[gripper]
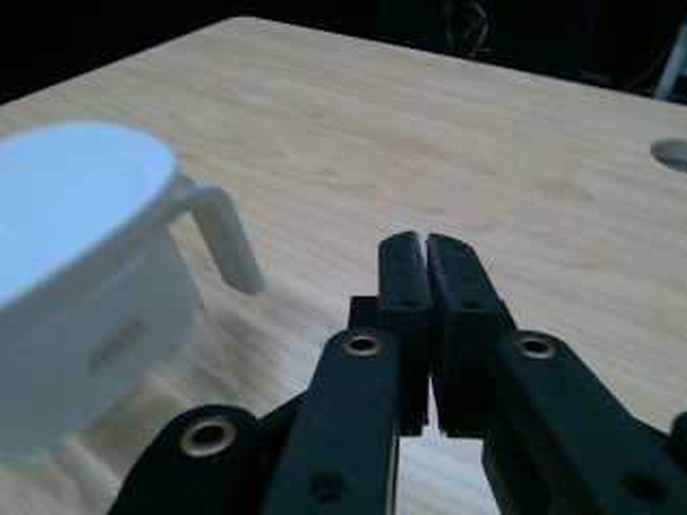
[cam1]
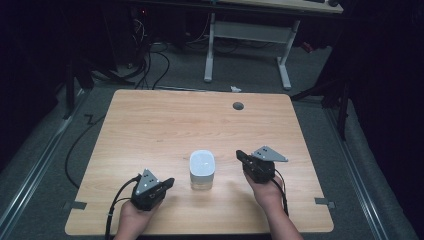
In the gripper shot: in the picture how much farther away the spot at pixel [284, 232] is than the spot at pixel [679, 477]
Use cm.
About 25.3 centimetres

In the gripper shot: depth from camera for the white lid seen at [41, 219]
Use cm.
About 13.1 centimetres

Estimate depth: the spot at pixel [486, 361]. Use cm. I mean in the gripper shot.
About 7.5 centimetres

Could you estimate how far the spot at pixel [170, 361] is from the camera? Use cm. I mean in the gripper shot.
About 23.5 centimetres

